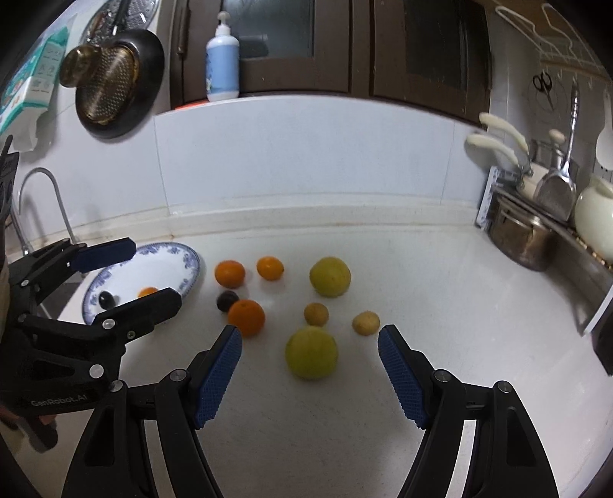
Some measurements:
i need the depth for the point at (356, 441)
Tell me briefly.
It's roughly 14.6 cm from the lens.
From where the camera sits, does the point at (228, 235) lie nearer than the point at (245, 291)?
no
how far away is the point at (125, 259) from the camera in this shot
Tell me briefly.
The depth is 13.8 cm.
What depth would a depth sensor at the camera report for the point at (436, 440)? Tell me briefly.
Depth: 4.3 cm.
What depth would a depth sensor at the camera report for the point at (315, 171)? Tell me briefly.
It's about 39.5 cm away.
What's the range from the camera to the point at (266, 63)? Tell me briefly.
About 31.5 cm.
How far is it from the point at (436, 440) over to the point at (356, 441)? Tell me briefly.
Somewhere around 13.9 cm.
